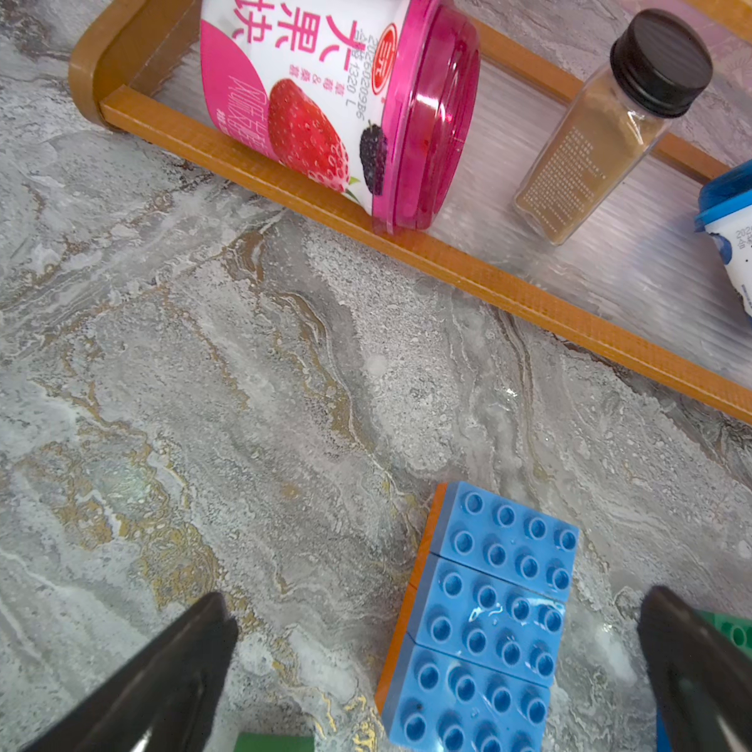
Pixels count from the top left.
With respect to the fingers, the blue slab at (485, 619) is located on the right.
